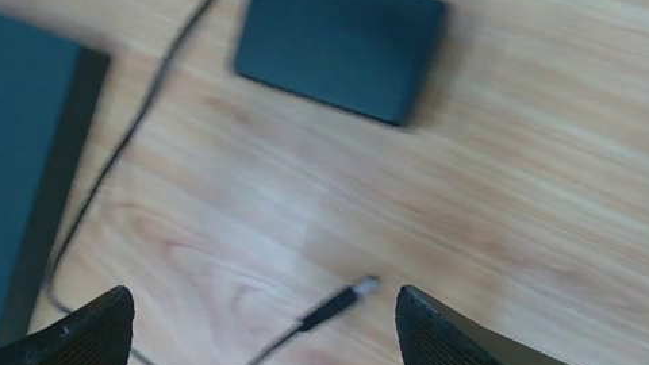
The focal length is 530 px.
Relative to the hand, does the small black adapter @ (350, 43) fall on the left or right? right
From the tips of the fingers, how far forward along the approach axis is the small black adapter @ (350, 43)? around 3 inches
